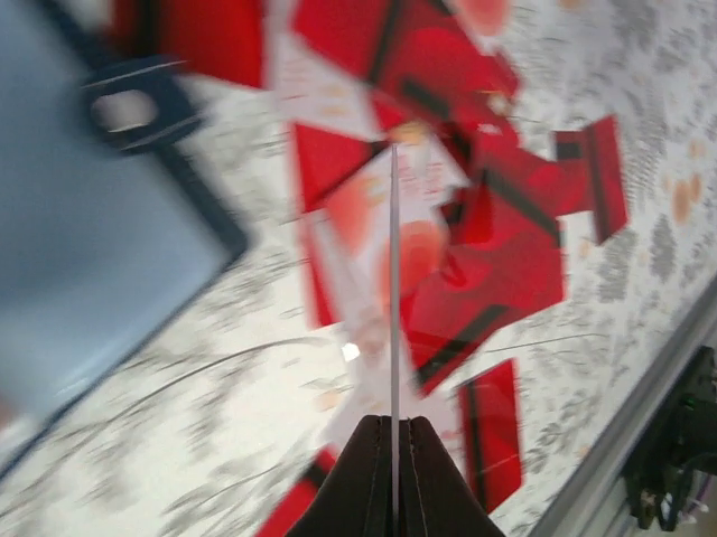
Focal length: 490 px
The card holder located at 34,213 sits 13.2 cm from the camera.
Of point 548,410 and point 363,472, nearest the camera position is point 363,472.
The camera sees point 111,479 at a depth of 15.6 cm.
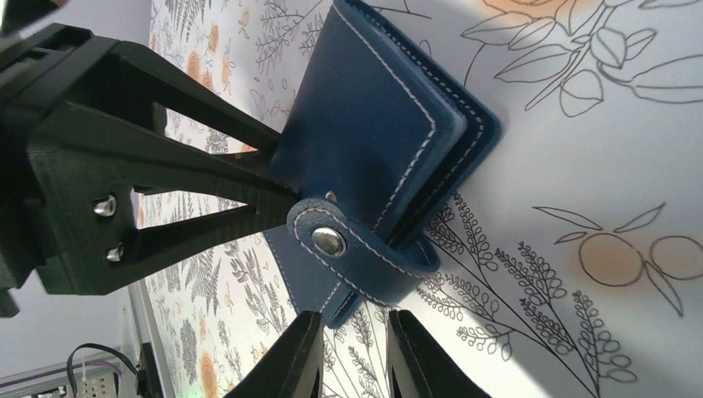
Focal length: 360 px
The strap located at 348,244 sits 9.1 cm from the camera.
Of point 481,293 and point 594,282, nearest the camera position is point 594,282.
The camera sees point 106,303 at a depth of 65.9 cm.
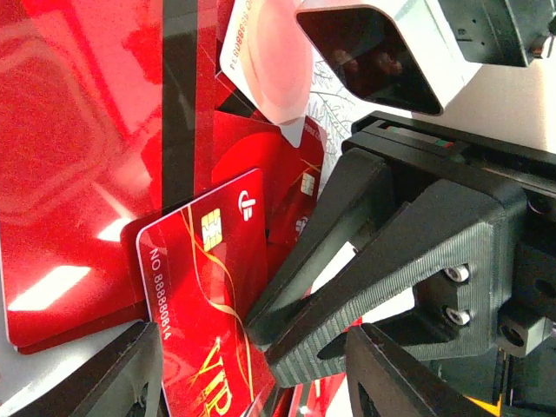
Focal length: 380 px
The red credit card located at 214,296 sits 11.6 cm from the camera.
The camera sees point 177,295 at a depth of 10.3 cm.
